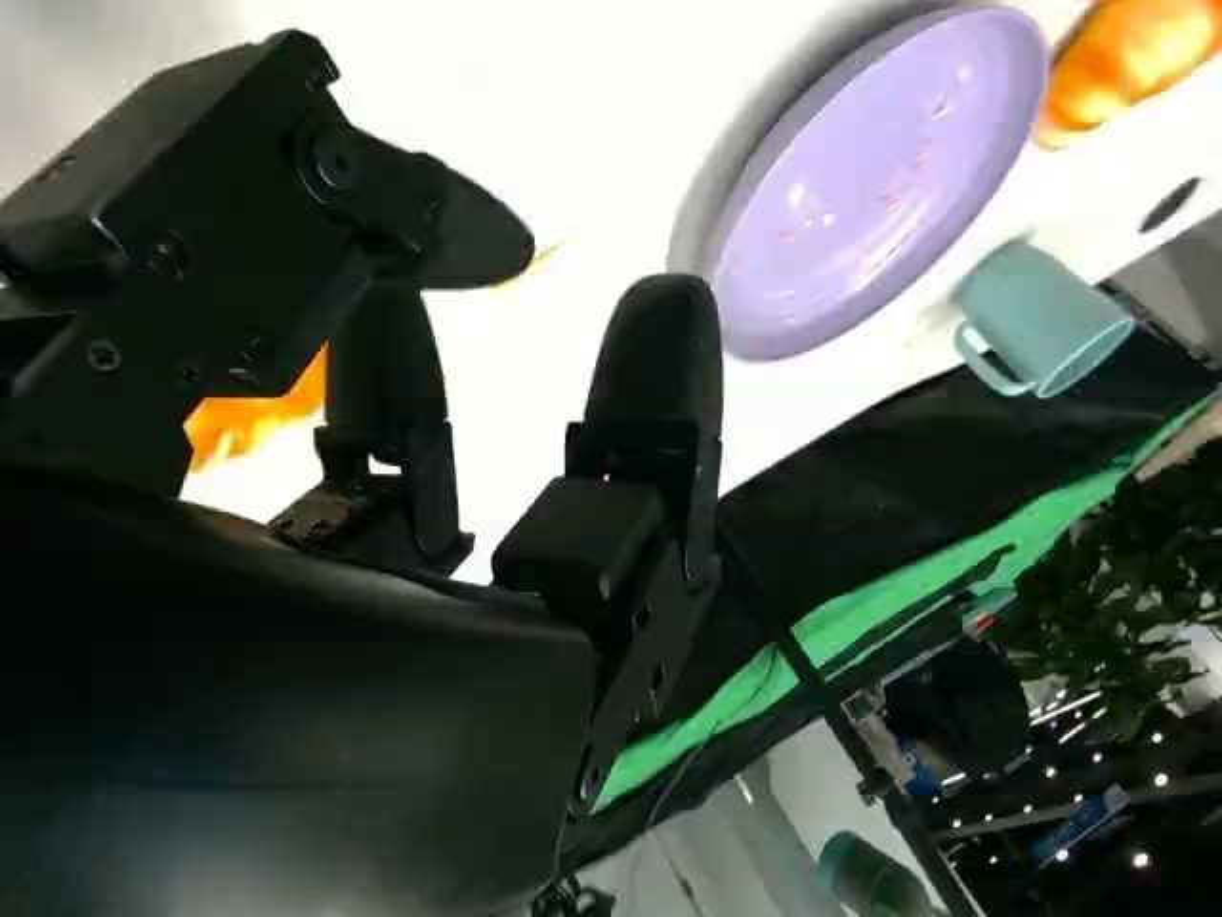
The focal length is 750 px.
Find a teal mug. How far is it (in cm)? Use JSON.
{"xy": [1032, 316], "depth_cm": 51.4}
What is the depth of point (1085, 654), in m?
3.728
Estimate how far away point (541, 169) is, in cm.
25.9
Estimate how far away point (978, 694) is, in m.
3.032
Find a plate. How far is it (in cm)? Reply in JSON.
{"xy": [869, 172], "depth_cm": 36.9}
